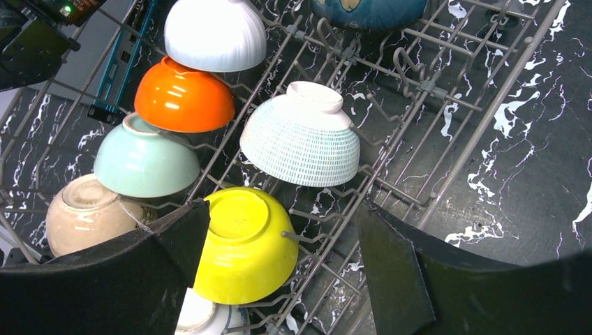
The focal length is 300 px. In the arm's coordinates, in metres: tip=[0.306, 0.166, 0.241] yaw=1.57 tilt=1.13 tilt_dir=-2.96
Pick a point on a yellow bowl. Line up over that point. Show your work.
Yellow bowl: pixel (249, 256)
Spot straight below the gripper: (356, 225)
Gap right in the picture ≈ -0.064 m
Gap up in the picture ≈ -0.029 m
Picture right, in the arm's axes = (cos(yaw), sin(yaw)) = (cos(1.57), sin(1.57)) = (0.001, 1.000)
Picture up, in the arm's axes = (-sin(yaw), cos(yaw)) = (-1.000, 0.001)
Move = gap right × picture right + gap up × picture up = -0.064 × (0.001, 1.000) + (-0.029) × (-1.000, 0.001) = (0.029, -0.064) m
New position = tip + move = (0.306, 0.166) + (0.029, -0.064) = (0.335, 0.102) m
Length of the move = √(0.029² + (-0.064)²) = 0.070 m
Lined up already (within 0.02 m)? 0.070 ≥ 0.02, so no
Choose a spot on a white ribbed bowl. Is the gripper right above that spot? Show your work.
White ribbed bowl: pixel (214, 29)
Spot straight below the gripper: (356, 225)
Gap right in the picture ≈ -0.116 m
Gap up in the picture ≈ 0.199 m
Picture right, in the arm's axes = (cos(yaw), sin(yaw)) = (cos(1.57), sin(1.57)) = (0.001, 1.000)
Picture up, in the arm's axes = (-sin(yaw), cos(yaw)) = (-1.000, 0.001)
Move = gap right × picture right + gap up × picture up = -0.116 × (0.001, 1.000) + 0.199 × (-1.000, 0.001) = (-0.199, -0.116) m
New position = tip + move = (0.306, 0.166) + (-0.199, -0.116) = (0.107, 0.050) m
Length of the move = √((-0.199)² + (-0.116)²) = 0.230 m
Lined up (within 0.02 m)? 0.230 ≥ 0.02, so no
